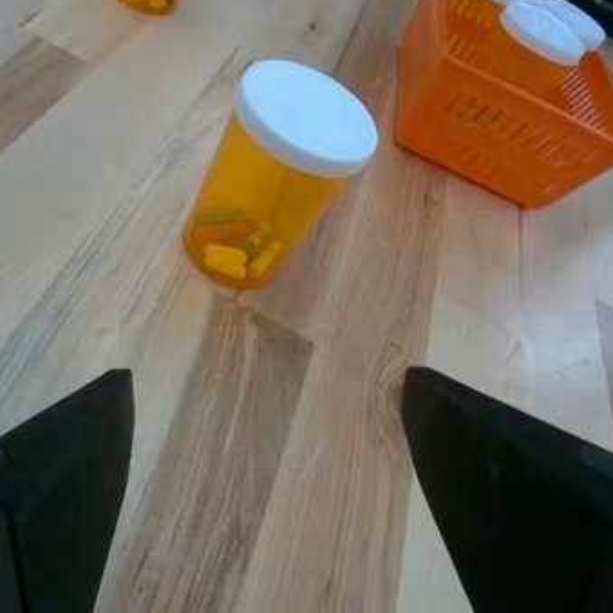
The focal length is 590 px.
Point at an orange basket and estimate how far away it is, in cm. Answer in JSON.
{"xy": [528, 143], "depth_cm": 28.1}
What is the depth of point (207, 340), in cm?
19.5
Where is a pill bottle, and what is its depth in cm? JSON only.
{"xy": [299, 141], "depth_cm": 16.1}
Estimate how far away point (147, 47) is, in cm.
28.5
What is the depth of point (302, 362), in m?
0.203
